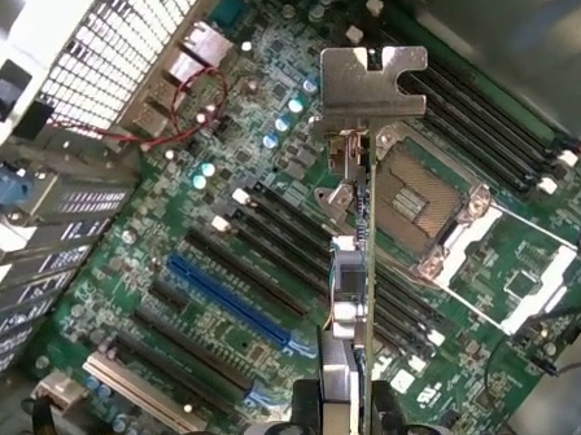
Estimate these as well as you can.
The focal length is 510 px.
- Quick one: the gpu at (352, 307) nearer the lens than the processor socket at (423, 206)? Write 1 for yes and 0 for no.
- 1
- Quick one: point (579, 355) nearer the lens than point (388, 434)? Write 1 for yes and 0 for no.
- 0
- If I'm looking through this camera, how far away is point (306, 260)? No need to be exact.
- 32 centimetres
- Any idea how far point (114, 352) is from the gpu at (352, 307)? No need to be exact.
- 22 centimetres
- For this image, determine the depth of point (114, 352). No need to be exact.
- 32 centimetres
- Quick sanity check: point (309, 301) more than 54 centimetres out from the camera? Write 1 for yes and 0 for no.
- 0
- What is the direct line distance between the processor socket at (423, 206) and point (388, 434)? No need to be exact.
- 22 centimetres
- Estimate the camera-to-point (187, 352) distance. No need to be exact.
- 32 centimetres
